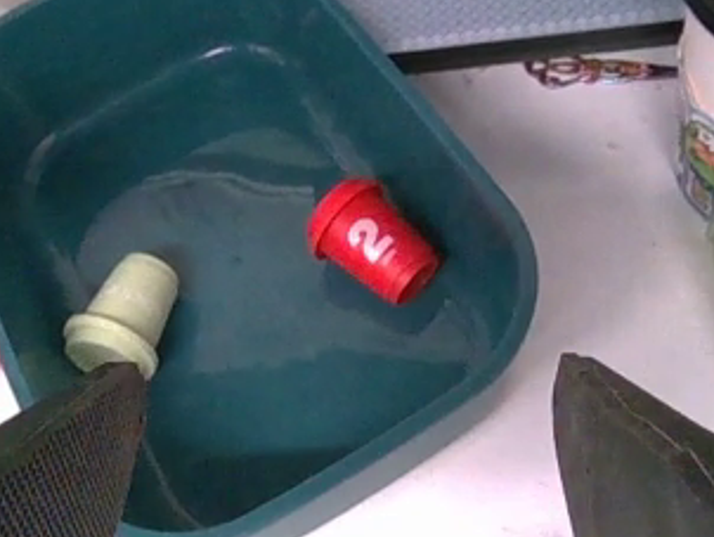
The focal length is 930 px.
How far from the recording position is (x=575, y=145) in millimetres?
380

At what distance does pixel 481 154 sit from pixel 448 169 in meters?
0.08

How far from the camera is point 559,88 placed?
39.5cm

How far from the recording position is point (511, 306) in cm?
29.8

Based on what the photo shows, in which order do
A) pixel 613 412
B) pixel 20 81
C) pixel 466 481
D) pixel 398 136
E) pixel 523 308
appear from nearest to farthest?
pixel 613 412 → pixel 523 308 → pixel 466 481 → pixel 398 136 → pixel 20 81

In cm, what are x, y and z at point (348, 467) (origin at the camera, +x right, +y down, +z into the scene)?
(-0.2, 5.6, 25.9)

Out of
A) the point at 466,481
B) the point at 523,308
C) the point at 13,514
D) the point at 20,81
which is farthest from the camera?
the point at 20,81

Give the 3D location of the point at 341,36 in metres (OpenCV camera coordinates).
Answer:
(-0.006, -0.087, 0.349)

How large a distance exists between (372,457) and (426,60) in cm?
17.2

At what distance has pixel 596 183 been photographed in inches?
14.55

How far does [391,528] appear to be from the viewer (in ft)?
1.03

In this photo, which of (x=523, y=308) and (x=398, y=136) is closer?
(x=523, y=308)

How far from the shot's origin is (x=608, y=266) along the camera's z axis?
0.35 m

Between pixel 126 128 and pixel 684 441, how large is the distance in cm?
35.1

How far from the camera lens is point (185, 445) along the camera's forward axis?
0.34 meters

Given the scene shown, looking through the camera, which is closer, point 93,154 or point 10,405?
point 10,405

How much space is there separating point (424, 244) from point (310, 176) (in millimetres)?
71

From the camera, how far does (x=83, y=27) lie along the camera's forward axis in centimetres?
39.2

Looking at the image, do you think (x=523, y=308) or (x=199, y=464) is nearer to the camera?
(x=523, y=308)

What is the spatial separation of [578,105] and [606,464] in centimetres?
29.2

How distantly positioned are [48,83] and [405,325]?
0.19 metres

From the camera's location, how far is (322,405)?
0.34m

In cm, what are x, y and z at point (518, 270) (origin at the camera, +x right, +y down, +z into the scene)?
(4.9, 0.1, 28.0)
